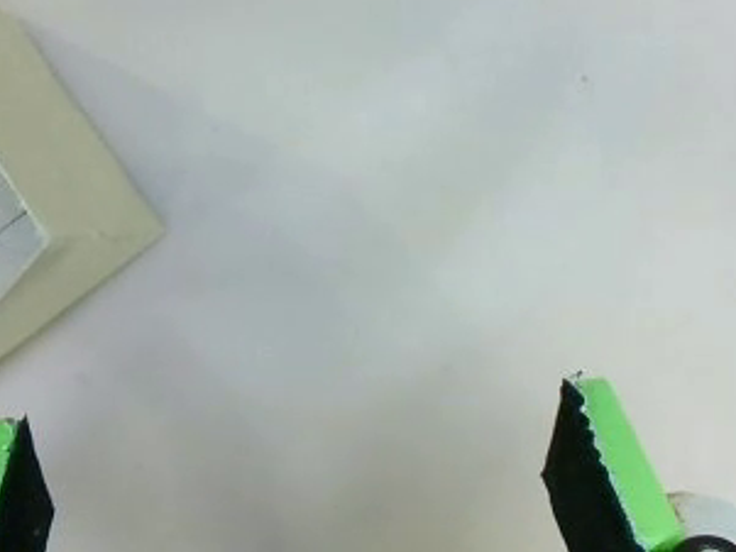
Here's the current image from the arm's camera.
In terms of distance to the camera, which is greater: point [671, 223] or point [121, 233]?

Point [671, 223]

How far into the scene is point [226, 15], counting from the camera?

Approximately 239 millimeters

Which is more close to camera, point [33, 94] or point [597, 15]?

Point [33, 94]

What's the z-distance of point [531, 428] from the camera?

Approximately 242 millimeters

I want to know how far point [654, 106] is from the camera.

Approximately 239 millimeters

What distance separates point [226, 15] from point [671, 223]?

Approximately 138 millimeters

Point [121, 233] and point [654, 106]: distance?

Approximately 149 millimeters

